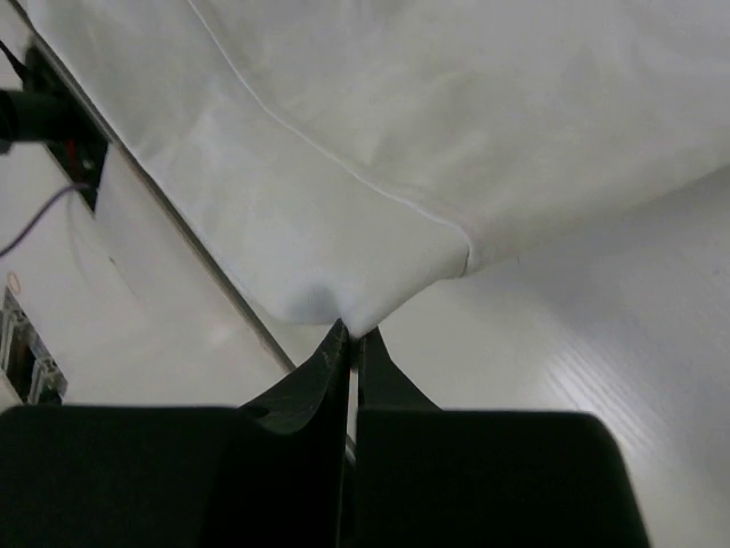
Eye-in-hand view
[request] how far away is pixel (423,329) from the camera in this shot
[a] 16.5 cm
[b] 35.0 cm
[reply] b
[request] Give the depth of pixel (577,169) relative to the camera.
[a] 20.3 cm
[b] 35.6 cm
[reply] a
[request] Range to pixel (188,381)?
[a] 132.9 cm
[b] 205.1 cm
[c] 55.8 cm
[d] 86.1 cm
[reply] c
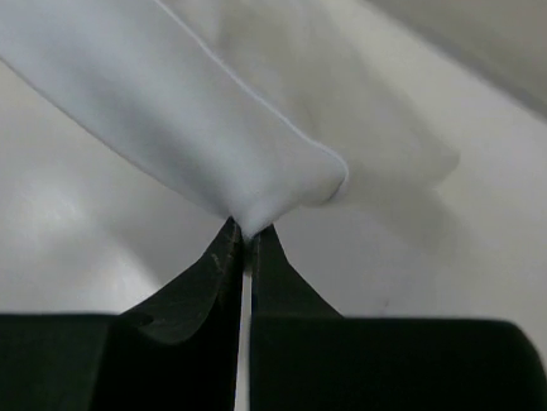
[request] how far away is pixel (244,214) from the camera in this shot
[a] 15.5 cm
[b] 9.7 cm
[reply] a
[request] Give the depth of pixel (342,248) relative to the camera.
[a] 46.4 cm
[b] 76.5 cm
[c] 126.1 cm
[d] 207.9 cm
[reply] a
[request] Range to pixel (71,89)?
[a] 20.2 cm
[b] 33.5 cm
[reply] a
